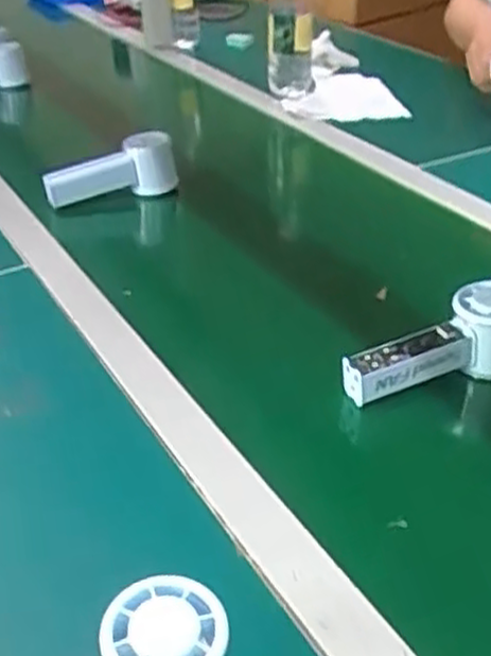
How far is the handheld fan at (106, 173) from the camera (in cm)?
98.3
